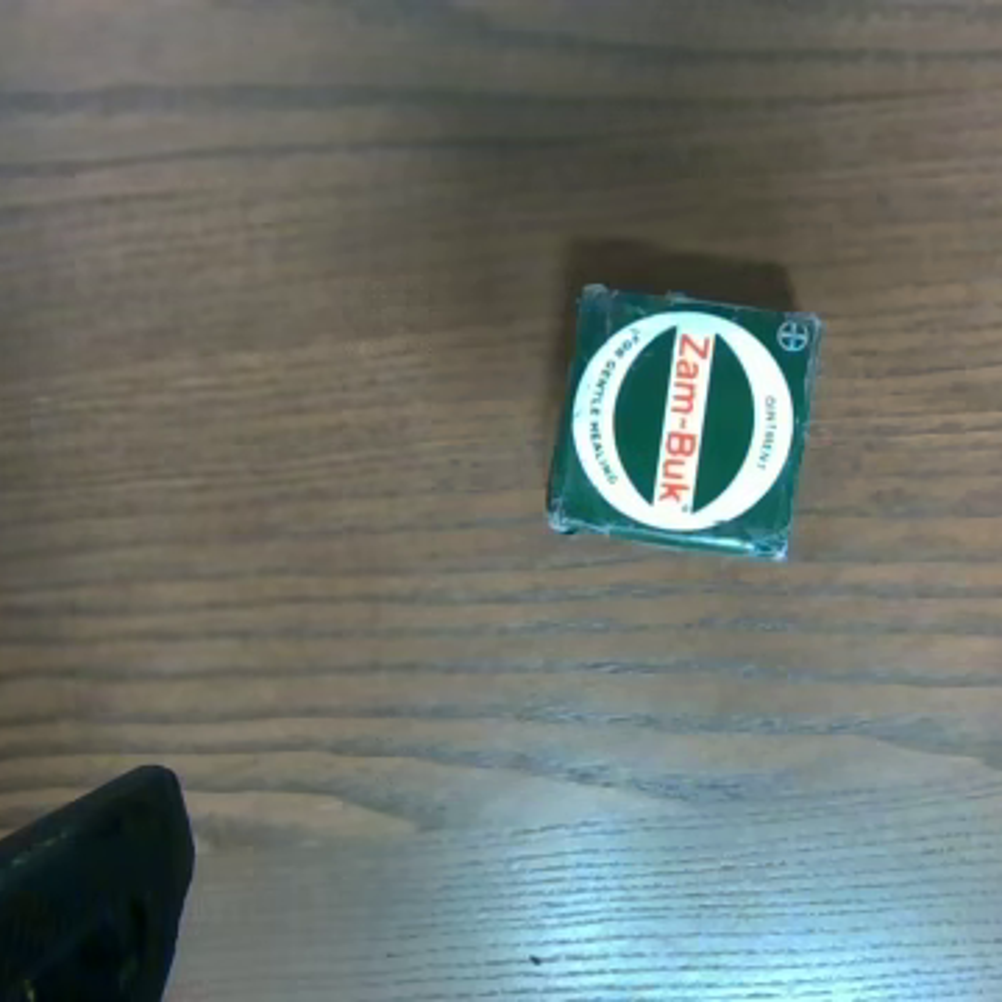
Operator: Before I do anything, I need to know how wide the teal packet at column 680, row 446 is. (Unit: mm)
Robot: approx. 61 mm
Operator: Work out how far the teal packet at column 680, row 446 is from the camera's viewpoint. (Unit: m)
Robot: approx. 0.230 m
